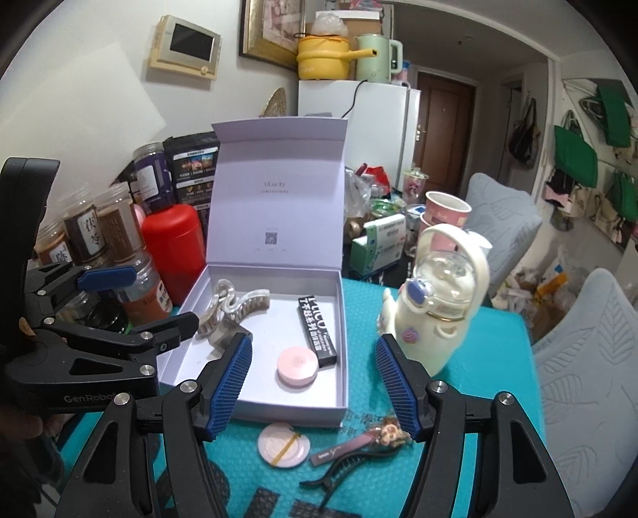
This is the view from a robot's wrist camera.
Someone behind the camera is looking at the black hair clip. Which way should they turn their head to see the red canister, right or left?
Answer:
left
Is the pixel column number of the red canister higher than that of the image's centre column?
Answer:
no
